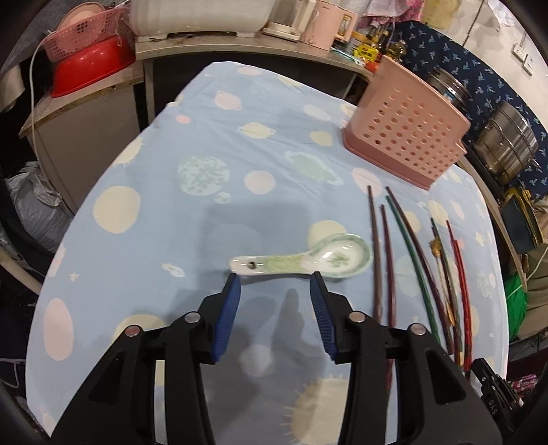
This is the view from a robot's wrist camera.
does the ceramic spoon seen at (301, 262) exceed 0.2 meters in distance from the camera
no
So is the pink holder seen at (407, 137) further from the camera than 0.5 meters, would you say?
no
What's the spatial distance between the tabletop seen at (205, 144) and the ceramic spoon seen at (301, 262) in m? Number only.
0.160
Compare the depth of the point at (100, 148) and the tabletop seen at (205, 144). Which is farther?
point at (100, 148)
